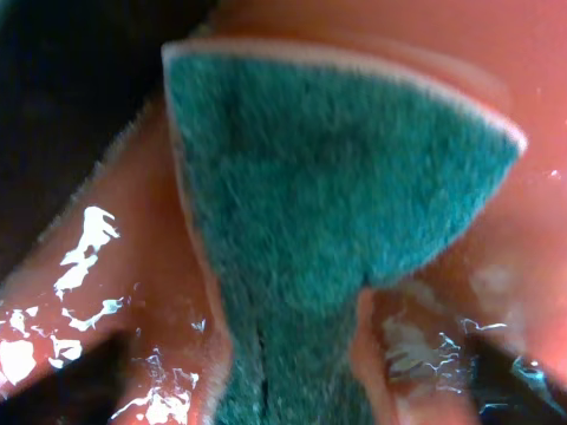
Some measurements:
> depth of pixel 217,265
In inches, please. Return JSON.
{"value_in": 3.5}
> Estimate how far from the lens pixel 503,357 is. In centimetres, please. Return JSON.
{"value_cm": 7.7}
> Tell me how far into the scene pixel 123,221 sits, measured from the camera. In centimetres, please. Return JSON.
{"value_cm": 8.6}
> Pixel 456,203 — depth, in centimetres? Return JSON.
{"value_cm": 8.8}
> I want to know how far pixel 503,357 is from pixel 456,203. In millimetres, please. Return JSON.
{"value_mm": 34}
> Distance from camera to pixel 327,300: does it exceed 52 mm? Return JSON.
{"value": true}
